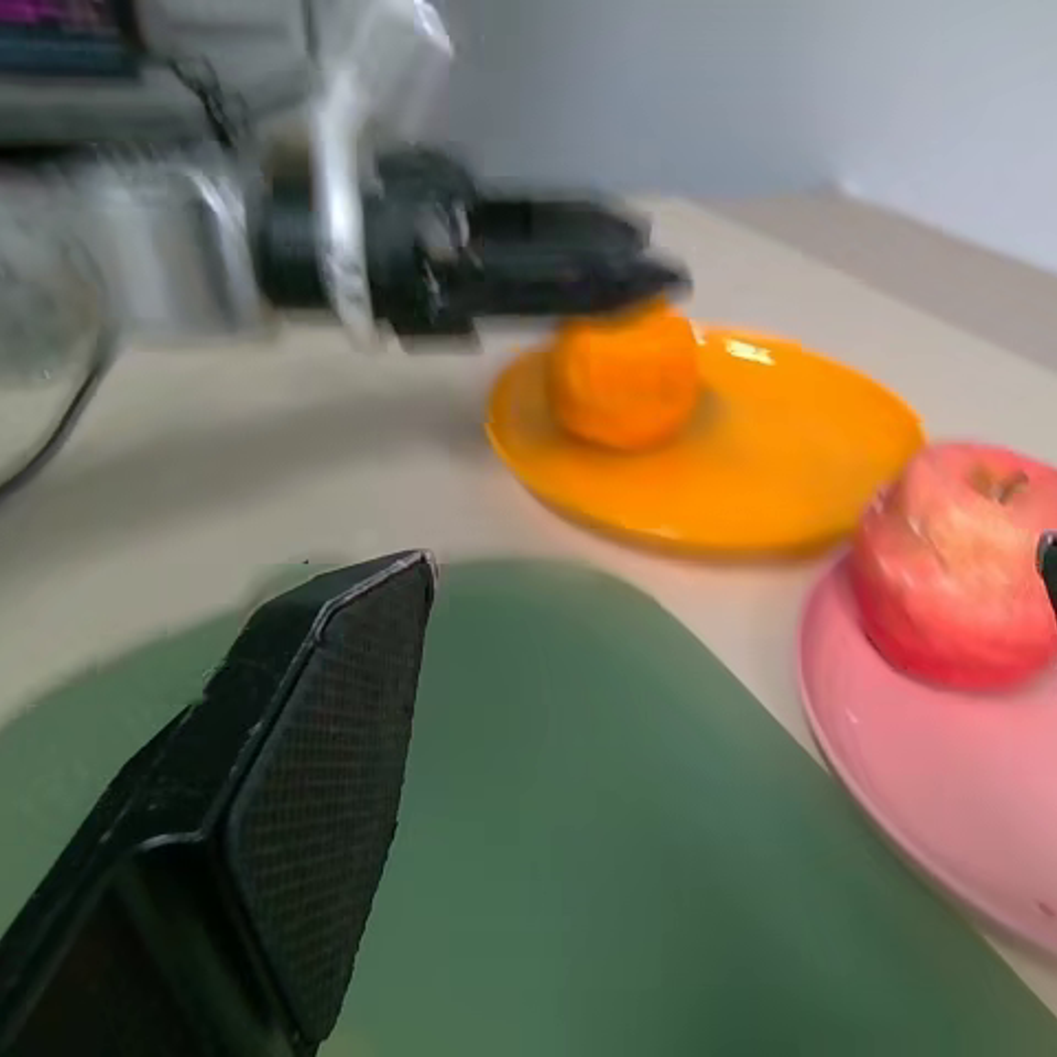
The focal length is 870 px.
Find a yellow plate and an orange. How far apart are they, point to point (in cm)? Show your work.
Yellow plate: at (782, 461), depth: about 39.9 cm
Orange: at (622, 373), depth: about 36.8 cm
Difference in the image plane: about 8.1 cm
Depth difference = 39.9 - 36.8 = 3.1 cm
Total distance = sqrt(difference in the image plane^2 + depth difference^2) = sqrt(8.1^2 + 3.1^2) = 8.7 cm
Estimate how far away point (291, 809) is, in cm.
6.4
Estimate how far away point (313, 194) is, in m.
0.268
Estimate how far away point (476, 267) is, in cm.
27.8
